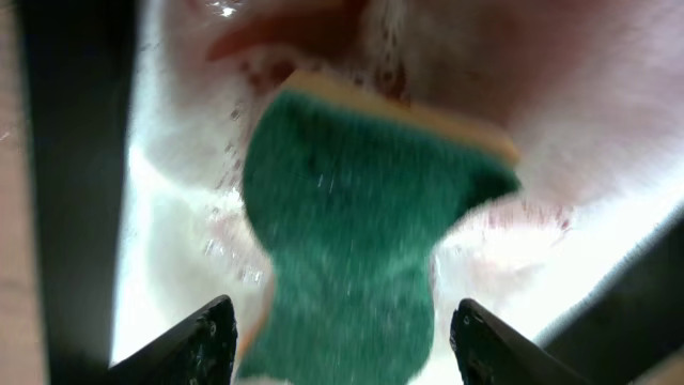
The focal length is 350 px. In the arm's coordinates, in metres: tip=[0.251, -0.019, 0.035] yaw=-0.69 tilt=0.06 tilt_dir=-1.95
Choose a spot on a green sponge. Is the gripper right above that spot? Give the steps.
Green sponge: at (353, 224)
Going straight down, the gripper lands at: (339, 254)
Gap right in the picture ≈ 0.004 m
Gap up in the picture ≈ 0.012 m
Picture right, in the arm's axes = (cos(yaw), sin(yaw)) = (cos(-0.69), sin(-0.69)) = (0.771, -0.637)
Picture up, in the arm's axes = (-sin(yaw), cos(yaw)) = (0.637, 0.771)
Move = gap right × picture right + gap up × picture up = 0.004 × (0.771, -0.637) + 0.012 × (0.637, 0.771) = (0.011, 0.007) m
New position = tip + move = (0.251, -0.019) + (0.011, 0.007) = (0.262, -0.012) m
Length of the move = √(0.011² + 0.007²) = 0.013 m
Lined up (within 0.02 m)? 0.013 < 0.02, so yes
